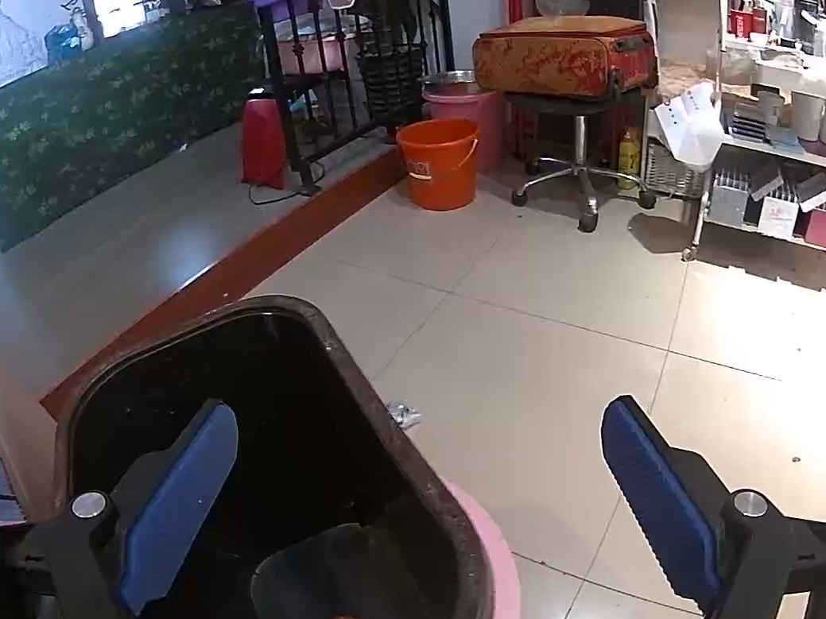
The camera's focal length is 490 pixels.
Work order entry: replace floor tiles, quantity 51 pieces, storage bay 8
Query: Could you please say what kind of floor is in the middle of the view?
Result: It is a floor of large, pale, cream-coloured tiles.
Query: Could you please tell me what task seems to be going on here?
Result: Possibly picking up litter for a bin
Query: is the orange bucket at (440,164) over 0.4 meters wide
Result: no
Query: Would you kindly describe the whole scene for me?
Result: A gripper with two blue-padded fingers is held over a large dark open container in a cluttered room. Beyond it are a raised platform with a black railing, a bucket, and a worn suitcase resting on a wheeled stool. Shelves filled with assorted items stand on the right.
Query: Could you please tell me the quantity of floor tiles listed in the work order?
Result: 51 pieces
